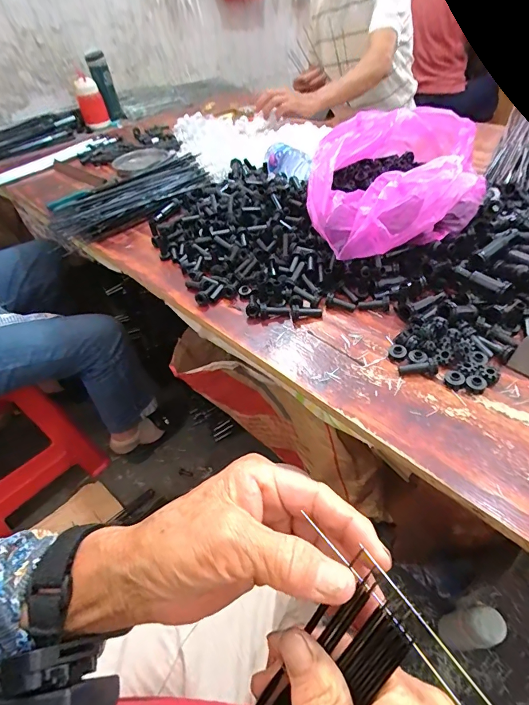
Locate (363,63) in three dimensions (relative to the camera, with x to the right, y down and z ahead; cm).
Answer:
(25.2, -73.7, 100.8)

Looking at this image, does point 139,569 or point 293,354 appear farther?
point 293,354

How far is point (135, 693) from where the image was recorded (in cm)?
36.2

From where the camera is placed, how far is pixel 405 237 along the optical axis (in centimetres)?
48.2

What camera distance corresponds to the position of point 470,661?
799 mm

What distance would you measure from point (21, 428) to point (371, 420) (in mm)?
1384

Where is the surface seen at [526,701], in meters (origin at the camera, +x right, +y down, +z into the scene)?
(0.495, 0.660, 0.747)

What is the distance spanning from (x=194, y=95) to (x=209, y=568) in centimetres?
165.4

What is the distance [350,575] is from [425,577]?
89.5cm

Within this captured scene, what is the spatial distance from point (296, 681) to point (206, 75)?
6.557 ft

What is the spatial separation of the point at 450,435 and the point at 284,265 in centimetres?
30.5

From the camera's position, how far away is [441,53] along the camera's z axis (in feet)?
5.07

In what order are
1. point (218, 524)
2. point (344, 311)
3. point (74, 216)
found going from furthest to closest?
point (74, 216) → point (344, 311) → point (218, 524)

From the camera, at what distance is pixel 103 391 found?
93.4cm

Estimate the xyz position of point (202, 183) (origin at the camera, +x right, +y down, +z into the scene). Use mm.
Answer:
(-124, -342, 799)

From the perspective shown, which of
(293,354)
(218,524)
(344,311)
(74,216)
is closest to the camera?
(218,524)

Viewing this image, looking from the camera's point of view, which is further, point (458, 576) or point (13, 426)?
point (13, 426)

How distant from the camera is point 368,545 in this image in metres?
0.19

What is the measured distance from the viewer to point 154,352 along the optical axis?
4.257 ft

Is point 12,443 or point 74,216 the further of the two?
point 12,443

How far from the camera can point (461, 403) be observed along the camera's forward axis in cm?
38.8

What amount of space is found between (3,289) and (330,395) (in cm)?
93.5

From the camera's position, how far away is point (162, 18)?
1380 millimetres
